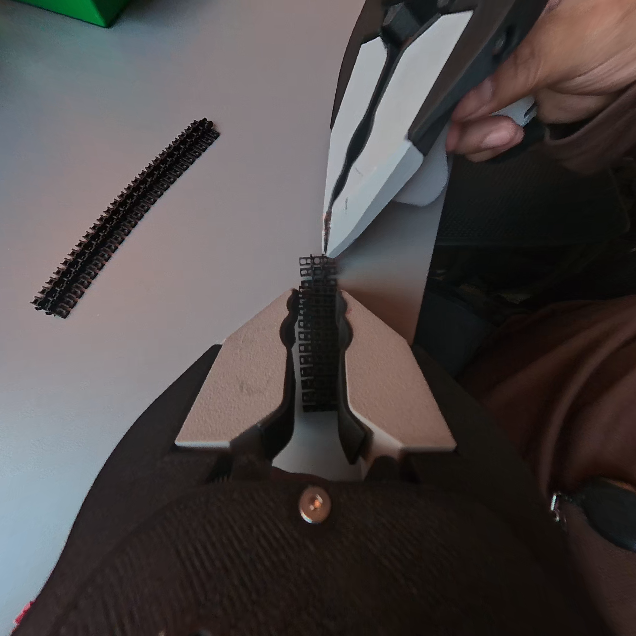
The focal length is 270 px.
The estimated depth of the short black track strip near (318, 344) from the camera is 5.7 inches.
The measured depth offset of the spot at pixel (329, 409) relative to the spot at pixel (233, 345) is 1.6 inches.
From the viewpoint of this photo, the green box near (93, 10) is 7.8 inches away.
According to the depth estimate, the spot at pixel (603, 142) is 6.1 inches from the camera.
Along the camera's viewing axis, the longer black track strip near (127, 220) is 6.5 inches out.
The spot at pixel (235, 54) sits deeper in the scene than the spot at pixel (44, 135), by 1.1 inches.
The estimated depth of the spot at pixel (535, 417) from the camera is 7.3 inches.
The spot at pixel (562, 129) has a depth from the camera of 6.4 inches.
